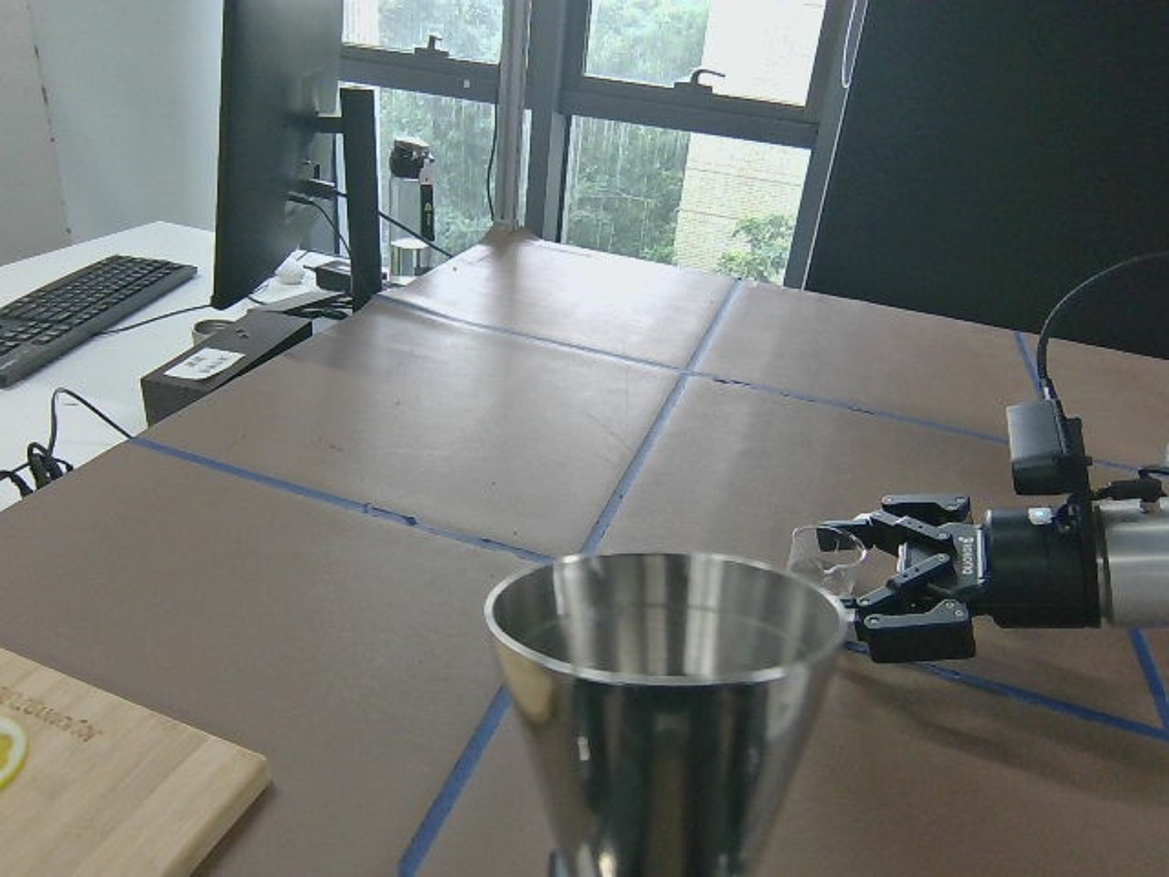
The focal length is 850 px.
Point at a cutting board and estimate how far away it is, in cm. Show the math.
Pixel: (123, 790)
Opposite edges: (24, 762), (265, 762)
Apparent span = 265 - 24 = 241 px
True span ≈ 11.3 cm
Distance from the camera = focal length * true span / apparent span = 850 * 11.3 / 241 = 39.9 cm
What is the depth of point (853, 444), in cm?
84.6
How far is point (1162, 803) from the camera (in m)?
0.48
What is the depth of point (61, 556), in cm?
57.3
